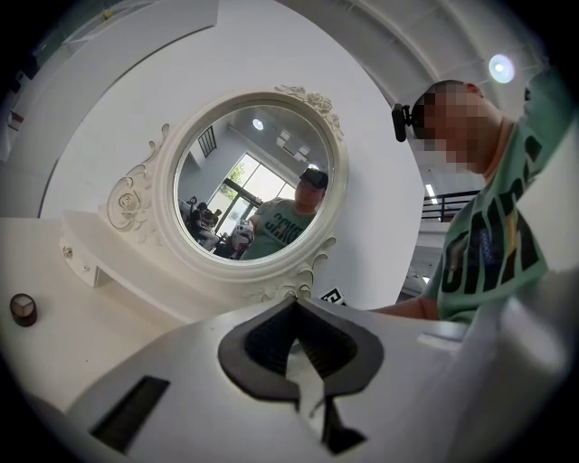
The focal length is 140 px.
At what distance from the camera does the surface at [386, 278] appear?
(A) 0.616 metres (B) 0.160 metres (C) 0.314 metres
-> A
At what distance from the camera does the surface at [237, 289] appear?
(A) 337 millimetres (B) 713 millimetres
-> A
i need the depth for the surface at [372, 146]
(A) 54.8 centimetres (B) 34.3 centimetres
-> A
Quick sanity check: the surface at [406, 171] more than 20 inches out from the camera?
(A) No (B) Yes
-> B
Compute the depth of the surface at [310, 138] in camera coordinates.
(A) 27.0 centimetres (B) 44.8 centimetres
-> B
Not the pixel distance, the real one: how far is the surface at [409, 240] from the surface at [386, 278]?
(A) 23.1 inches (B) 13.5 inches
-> B
